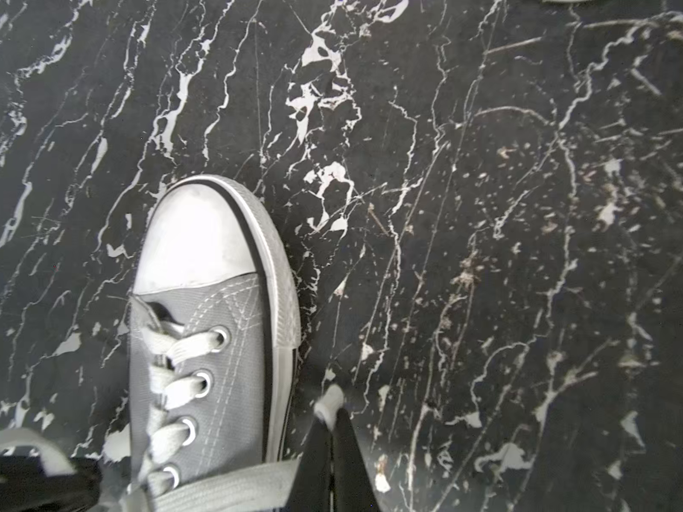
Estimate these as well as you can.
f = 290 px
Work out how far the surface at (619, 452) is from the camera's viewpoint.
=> 0.117 m
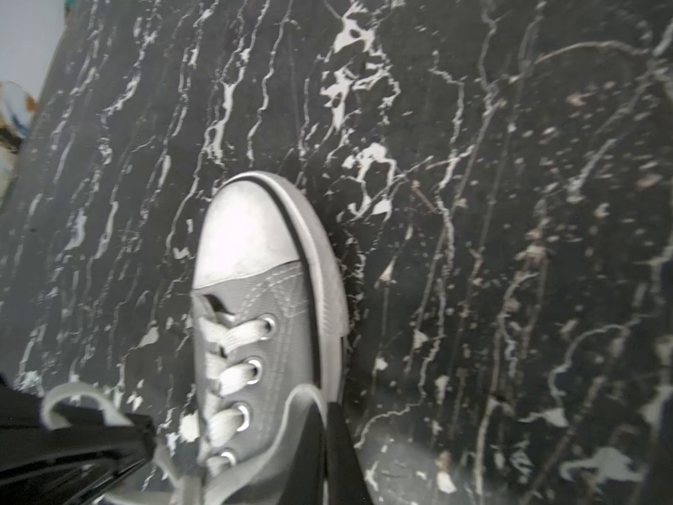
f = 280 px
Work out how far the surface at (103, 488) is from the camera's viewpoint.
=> 0.122 m
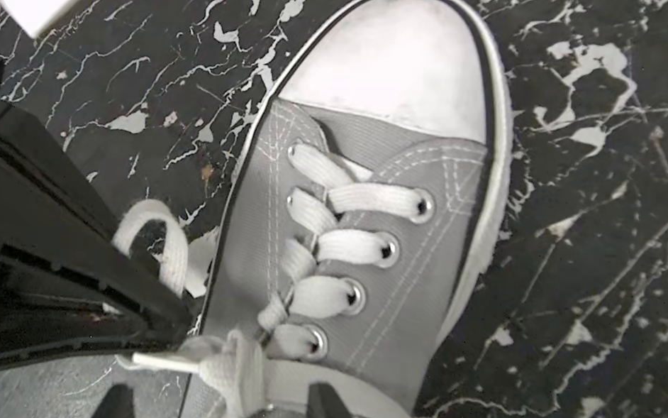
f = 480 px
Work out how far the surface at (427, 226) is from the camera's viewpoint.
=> 0.151 m
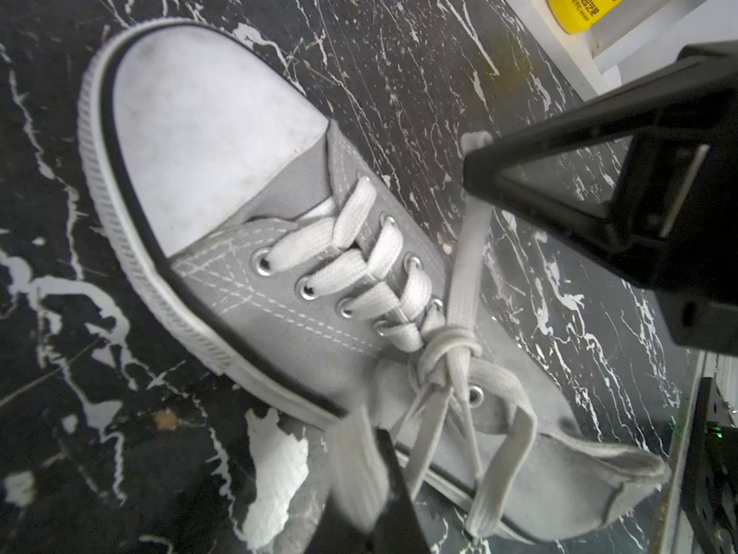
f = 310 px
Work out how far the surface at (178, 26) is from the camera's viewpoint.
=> 0.087 m
